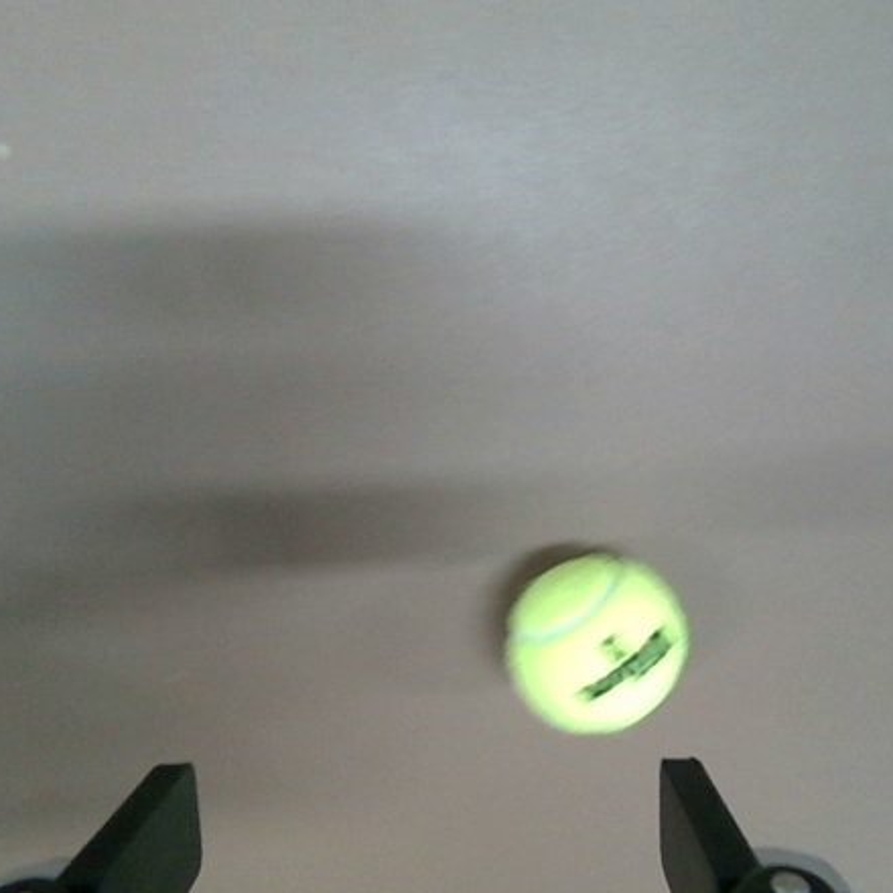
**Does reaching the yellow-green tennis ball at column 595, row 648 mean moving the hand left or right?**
Right.

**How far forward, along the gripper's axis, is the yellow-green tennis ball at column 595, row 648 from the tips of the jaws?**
12.1 cm.

